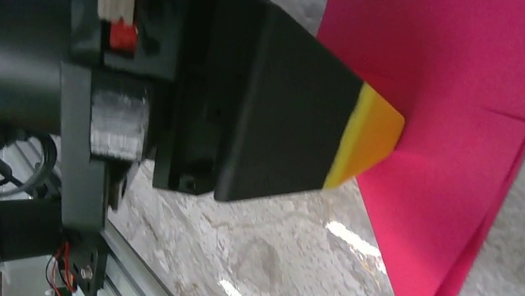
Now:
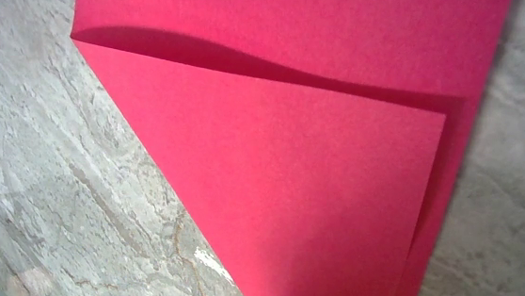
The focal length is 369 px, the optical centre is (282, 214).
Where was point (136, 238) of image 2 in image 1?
hidden
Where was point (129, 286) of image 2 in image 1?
[266, 224]
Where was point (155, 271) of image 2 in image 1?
[295, 209]
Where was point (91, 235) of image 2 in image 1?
hidden
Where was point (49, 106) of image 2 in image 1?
hidden
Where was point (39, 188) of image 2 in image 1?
hidden
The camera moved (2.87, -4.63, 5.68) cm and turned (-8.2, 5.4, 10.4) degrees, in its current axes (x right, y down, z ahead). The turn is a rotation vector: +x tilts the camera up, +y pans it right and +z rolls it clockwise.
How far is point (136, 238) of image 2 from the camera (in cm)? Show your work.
Same point in image 1: hidden, so can't triangulate
Depth by eye ≈ 12.2 cm
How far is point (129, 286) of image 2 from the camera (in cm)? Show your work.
Same point in image 1: (266, 224)
Lens distortion: small
With the camera's turn undone = (266, 224) rotated by (8.2, -5.4, -10.4) degrees = (228, 177)
Shift in y = 177 - 286 = -109 px
Pixels from centre = 177 - 214 = -37 px
Depth = (focal length · move down - pixels from centre · move ahead) / shift = (369 · (-4.63) - (-37) · 5.68) / (-109) = (-1708.47 - (-210.16)) / (-109) = -1498.31 / (-109) = 13.7 cm
